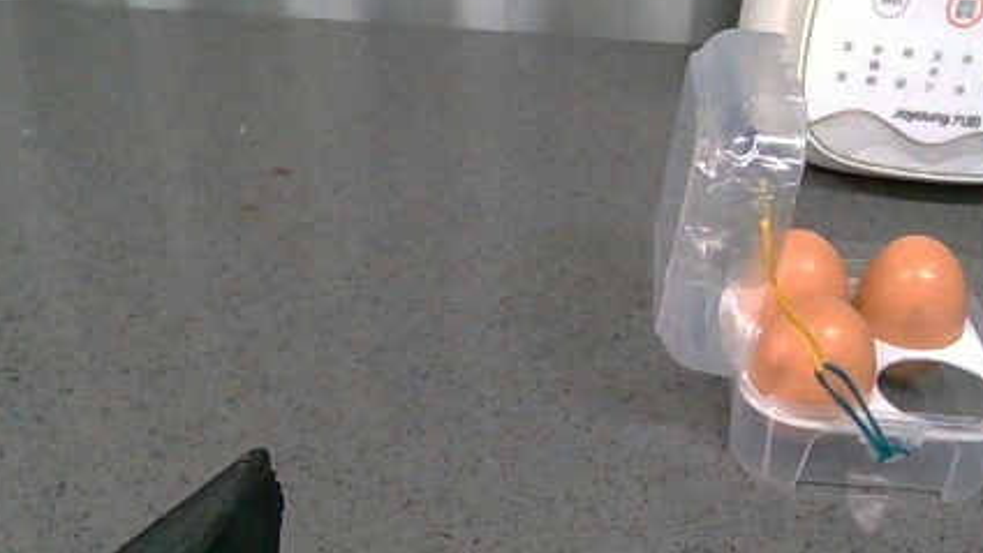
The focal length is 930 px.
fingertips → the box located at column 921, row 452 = 23.9cm
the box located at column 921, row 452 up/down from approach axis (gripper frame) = 13.4cm down
